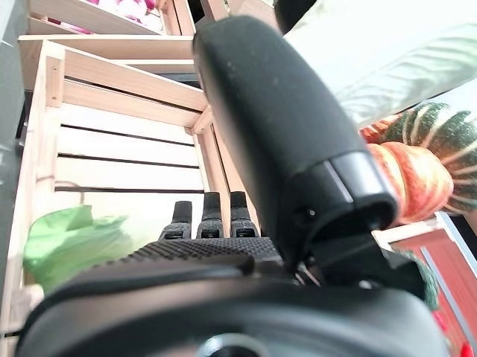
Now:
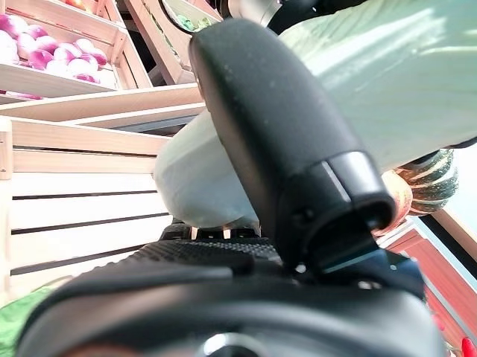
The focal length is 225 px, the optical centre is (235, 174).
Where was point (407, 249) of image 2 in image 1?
[429, 246]
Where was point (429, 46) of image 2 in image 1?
out of view
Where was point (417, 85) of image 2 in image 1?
out of view
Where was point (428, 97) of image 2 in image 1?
out of view
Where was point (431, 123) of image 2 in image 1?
out of view
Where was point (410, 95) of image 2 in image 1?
out of view
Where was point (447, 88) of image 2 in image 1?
out of view
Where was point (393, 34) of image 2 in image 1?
out of view
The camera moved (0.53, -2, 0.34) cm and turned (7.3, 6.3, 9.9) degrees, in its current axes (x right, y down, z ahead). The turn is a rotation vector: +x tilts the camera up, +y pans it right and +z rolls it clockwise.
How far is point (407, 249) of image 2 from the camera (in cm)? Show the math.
Same point in image 1: (429, 246)
Lens distortion: small
Without the rotation = (429, 246) rotated by (-7.3, -6.3, -9.9) degrees = (407, 240)
Parallax in y = 240 - 249 = -9 px, too small to triangulate
Estimated depth ≈ 51.6 cm
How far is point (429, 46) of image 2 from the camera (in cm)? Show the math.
Same point in image 1: out of view, so can't triangulate
Estimated depth ≈ 8.3 cm
